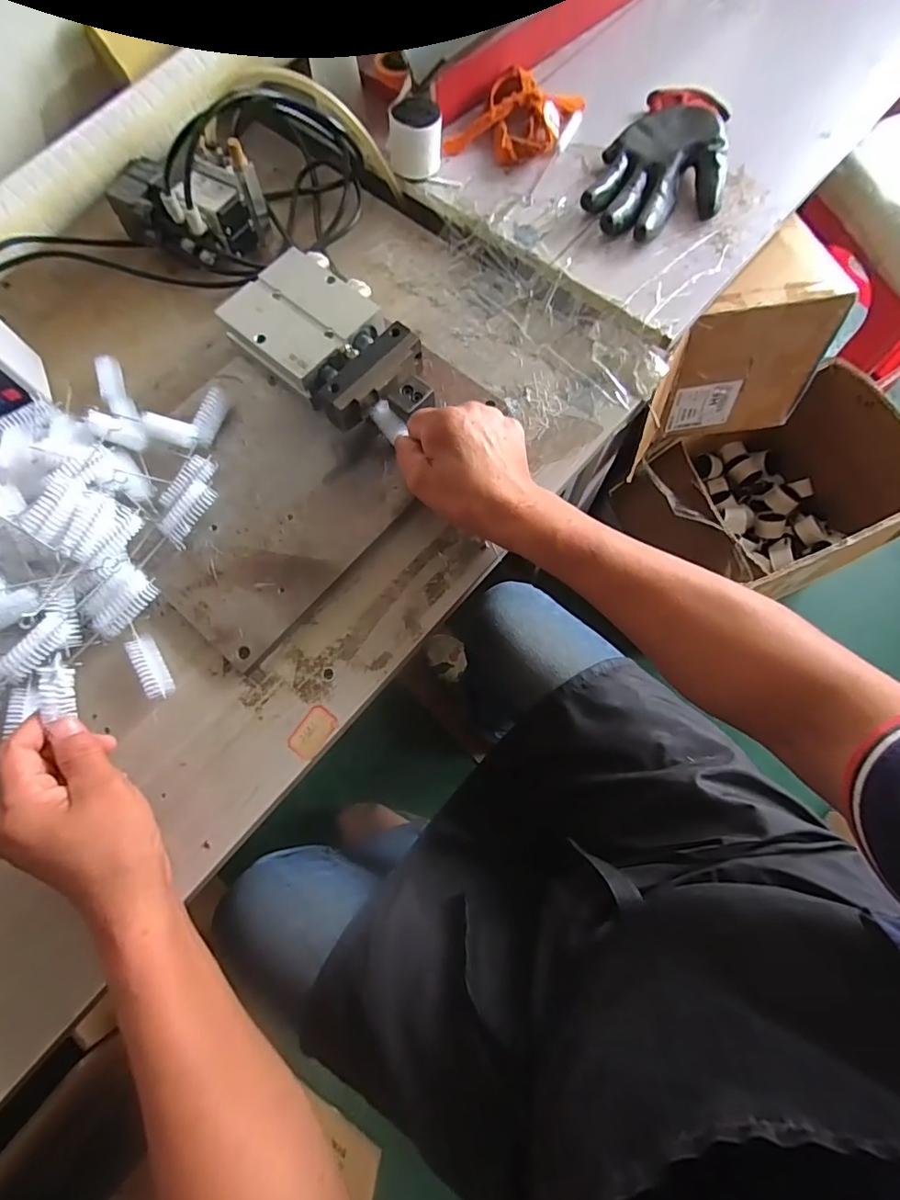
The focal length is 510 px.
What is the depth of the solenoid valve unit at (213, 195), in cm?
47.6
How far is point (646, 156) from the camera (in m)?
0.479
